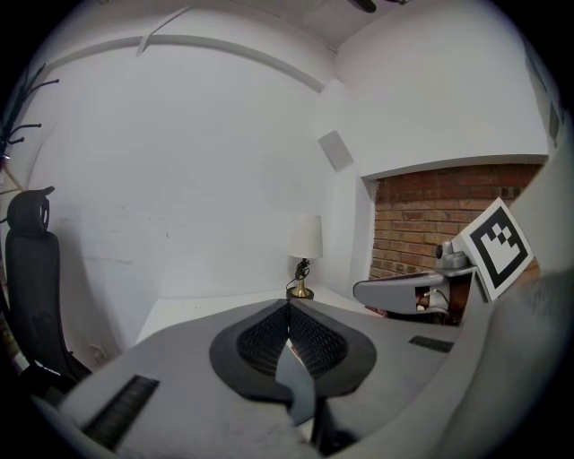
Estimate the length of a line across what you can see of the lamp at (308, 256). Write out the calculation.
Actual span: about 12.3 cm
Opposite edges: (291, 255), (321, 257)
Span in the image = sqrt((321 - 291)^2 + (257 - 255)^2) = 30 px
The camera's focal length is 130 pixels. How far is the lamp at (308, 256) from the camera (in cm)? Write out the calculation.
Depth = focal length * actual span / span in the image = 130 * 12.3 / 30 = 53.3 cm
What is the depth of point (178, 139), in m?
0.419
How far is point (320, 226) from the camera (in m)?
0.571
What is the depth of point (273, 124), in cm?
63.0
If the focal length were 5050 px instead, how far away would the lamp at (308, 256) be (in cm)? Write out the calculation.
Depth = focal length * actual span / span in the image = 5050 * 12.3 / 30 = 2070.5 cm
